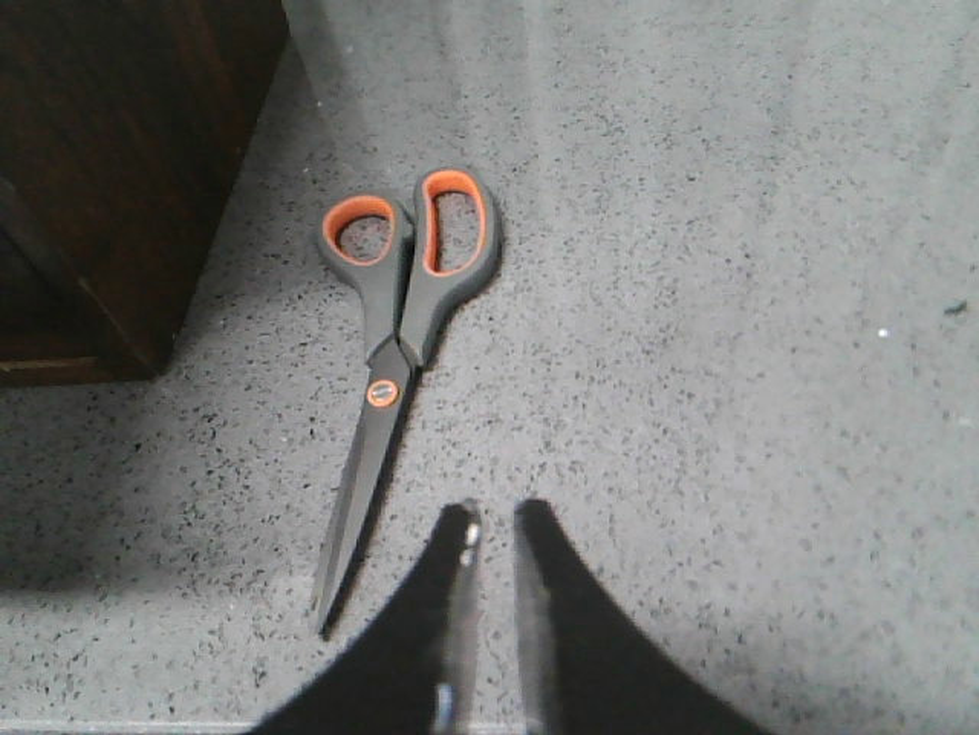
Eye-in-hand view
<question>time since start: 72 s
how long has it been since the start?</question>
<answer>72 seconds</answer>
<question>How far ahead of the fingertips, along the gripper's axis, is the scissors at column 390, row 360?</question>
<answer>Approx. 15.5 cm.</answer>
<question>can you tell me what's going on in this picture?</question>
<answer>a pair of scissors with grey and orange handles is lying on a speckled grey surface. there's a dark brown wooden object at the upper left, and the dark gripper fingers reach in from the bottom. nothing is being held right now.</answer>
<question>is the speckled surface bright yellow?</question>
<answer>no, it's grey</answer>
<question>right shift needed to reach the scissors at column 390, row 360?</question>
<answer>No.</answer>
